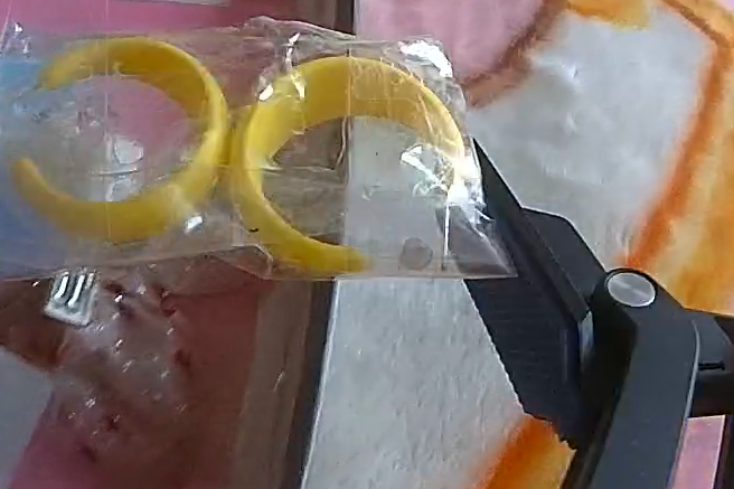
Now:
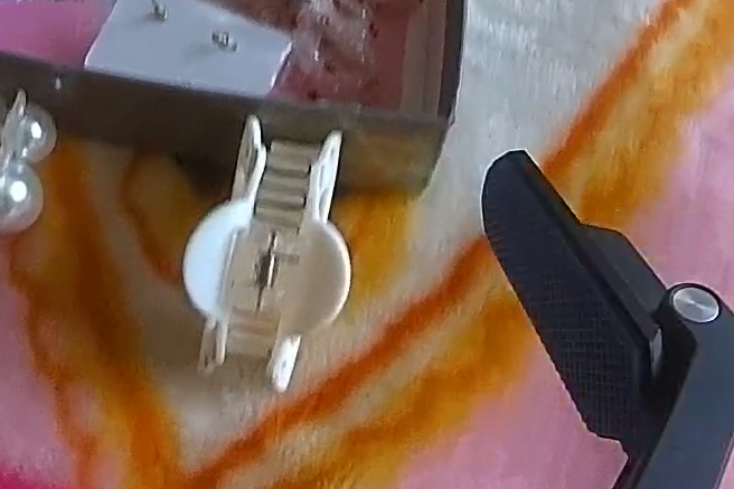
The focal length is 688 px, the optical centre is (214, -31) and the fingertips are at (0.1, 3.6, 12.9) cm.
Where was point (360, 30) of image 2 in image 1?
[160, 367]
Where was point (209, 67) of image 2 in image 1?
out of view
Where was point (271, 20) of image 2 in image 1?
[21, 348]
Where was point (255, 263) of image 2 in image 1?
out of view
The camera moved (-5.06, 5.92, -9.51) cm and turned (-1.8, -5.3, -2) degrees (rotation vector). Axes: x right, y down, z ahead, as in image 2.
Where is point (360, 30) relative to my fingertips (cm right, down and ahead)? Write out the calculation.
Same point in image 1: (160, 367)
Lens distortion: too large to triangulate
Depth by eye ≈ 23.1 cm
Right of the camera = (x − centre x) × depth ÷ focal length = (360 − 214) × 23.1 ÷ 688 = 4.9 cm
Down from the camera = (y − centre y) × depth ÷ focal length = (30 − (-31)) × 23.1 ÷ 688 = 2.0 cm
Offset = (right, down, depth) − fingertips = (4.9, 2.0, 23.1) − (0.1, 3.6, 12.9) = (4.8, -1.6, 10.2) cm
Would closing now pinch that exact spot? no
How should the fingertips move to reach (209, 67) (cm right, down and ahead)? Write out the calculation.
Same point in image 1: out of view, so can't triangulate
Depth by eye ≈ 22.6 cm
Right of the camera = (x − centre x) × depth ÷ focal length = (209 − 214) × 22.6 ÷ 688 = -0.2 cm
Down from the camera = (y − centre y) × depth ÷ focal length = (67 − (-31)) × 22.6 ÷ 688 = 3.2 cm
Offset = (right, down, depth) − fingertips = (-0.2, 3.2, 22.6) − (0.1, 3.6, 12.9) = (-0.3, -0.4, 9.7) cm
Would closing now pinch that exact spot? no
